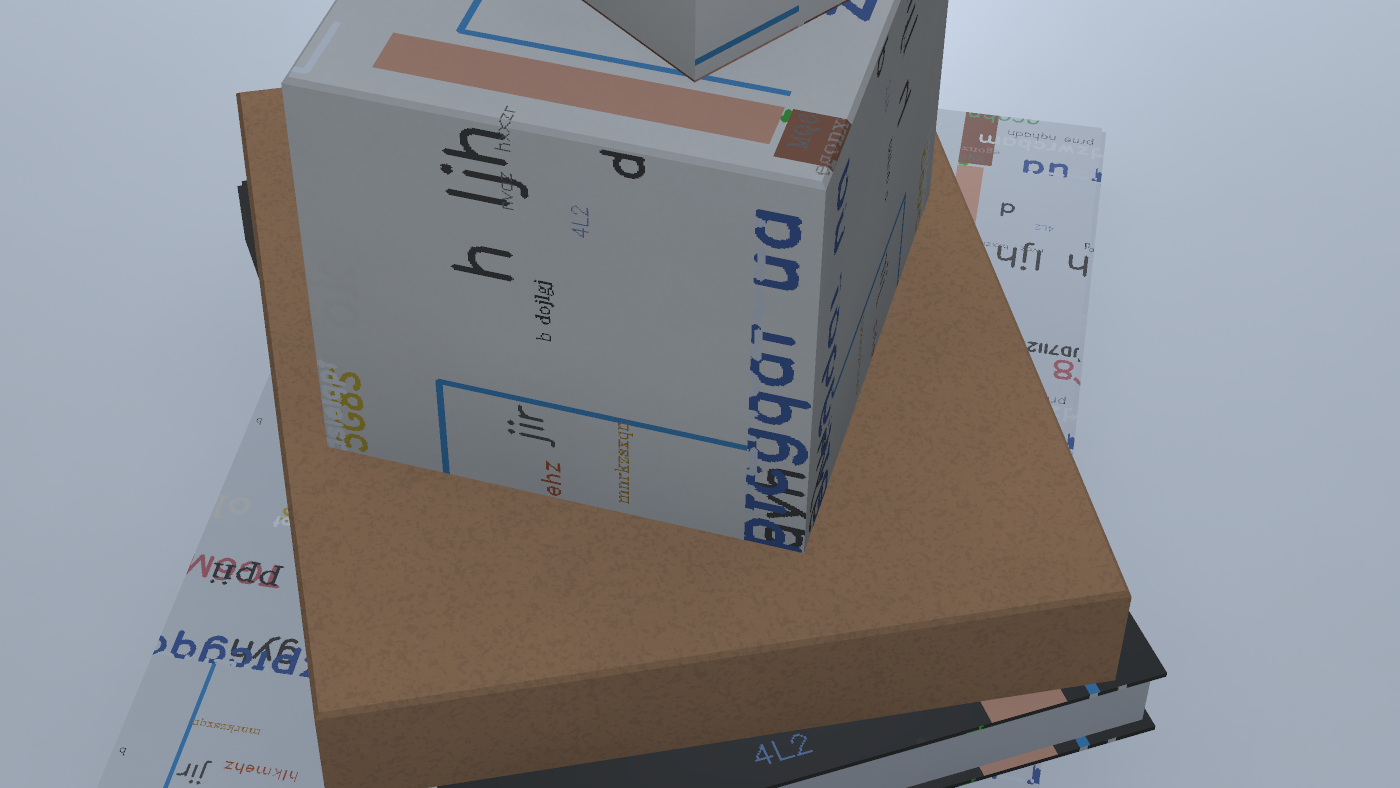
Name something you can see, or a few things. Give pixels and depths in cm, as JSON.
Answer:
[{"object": "box", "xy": [608, 247], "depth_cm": 38.3}]

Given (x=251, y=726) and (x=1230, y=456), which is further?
(x=1230, y=456)

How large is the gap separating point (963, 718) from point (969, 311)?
0.076m

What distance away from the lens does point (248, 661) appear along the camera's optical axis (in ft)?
1.477

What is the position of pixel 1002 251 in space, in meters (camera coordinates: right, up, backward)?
(0.061, 0.029, -0.527)

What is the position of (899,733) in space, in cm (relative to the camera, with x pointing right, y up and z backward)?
(3.2, -5.5, -42.2)

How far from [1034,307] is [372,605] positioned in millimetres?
166

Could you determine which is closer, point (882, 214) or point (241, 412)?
point (882, 214)

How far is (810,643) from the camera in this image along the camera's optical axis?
406 mm

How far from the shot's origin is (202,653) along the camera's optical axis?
451 mm

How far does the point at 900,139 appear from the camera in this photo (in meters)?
0.427

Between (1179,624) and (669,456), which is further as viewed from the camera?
(1179,624)

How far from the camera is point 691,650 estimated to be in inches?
15.91

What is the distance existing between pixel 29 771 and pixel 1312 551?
237 millimetres

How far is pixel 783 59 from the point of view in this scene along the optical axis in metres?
0.383

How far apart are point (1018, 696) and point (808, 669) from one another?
40 millimetres

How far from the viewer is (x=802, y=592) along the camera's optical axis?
41.3cm

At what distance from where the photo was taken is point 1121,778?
0.453 m
